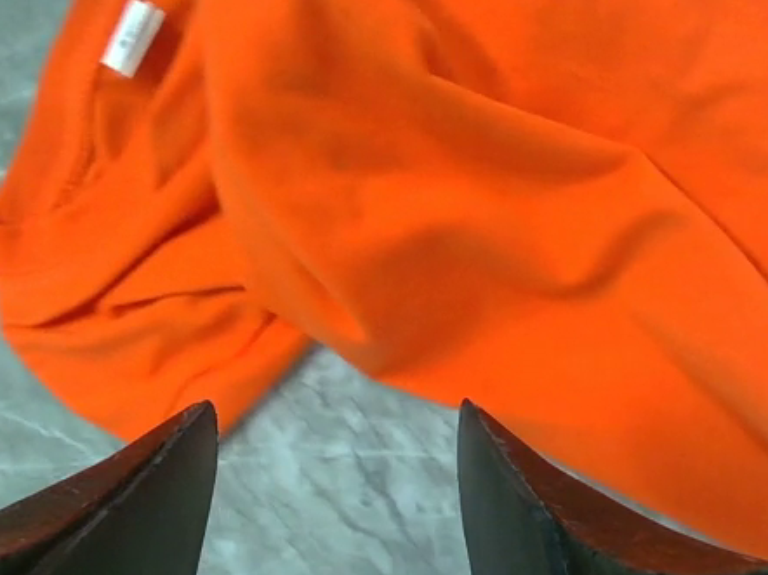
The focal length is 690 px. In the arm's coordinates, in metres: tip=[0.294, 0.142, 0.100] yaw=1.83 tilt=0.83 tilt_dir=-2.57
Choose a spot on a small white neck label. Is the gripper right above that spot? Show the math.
Small white neck label: at (141, 19)
Where the gripper would land: (412, 375)
Gap right in the picture ≈ -0.097 m
Gap up in the picture ≈ 0.119 m
Picture right, in the arm's axes = (cos(yaw), sin(yaw)) = (cos(1.83), sin(1.83)) = (-0.256, 0.967)
Picture up, in the arm's axes = (-sin(yaw), cos(yaw)) = (-0.967, -0.256)
Move = gap right · picture right + gap up · picture up = -0.097 · (-0.256, 0.967) + 0.119 · (-0.967, -0.256) = (-0.090, -0.124) m
New position = tip + move = (0.294, 0.142) + (-0.090, -0.124) = (0.204, 0.018) m
Distance to move = √((-0.090)² + (-0.124)²) = 0.153 m
Lined up (within 0.02 m)? 0.153 ≥ 0.02, so no
